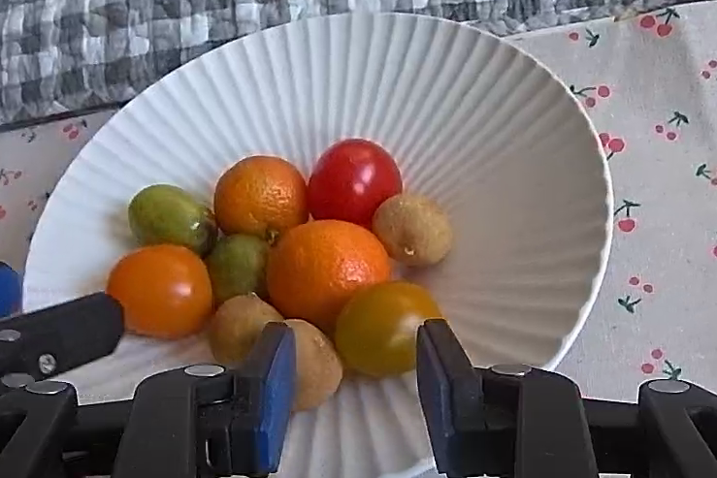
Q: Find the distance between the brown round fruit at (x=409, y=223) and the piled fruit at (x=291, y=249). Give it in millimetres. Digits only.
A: 41
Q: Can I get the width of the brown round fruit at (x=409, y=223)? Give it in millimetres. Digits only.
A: 24
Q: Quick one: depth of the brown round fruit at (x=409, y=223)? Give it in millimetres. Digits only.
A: 244
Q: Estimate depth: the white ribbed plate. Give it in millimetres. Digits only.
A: 275
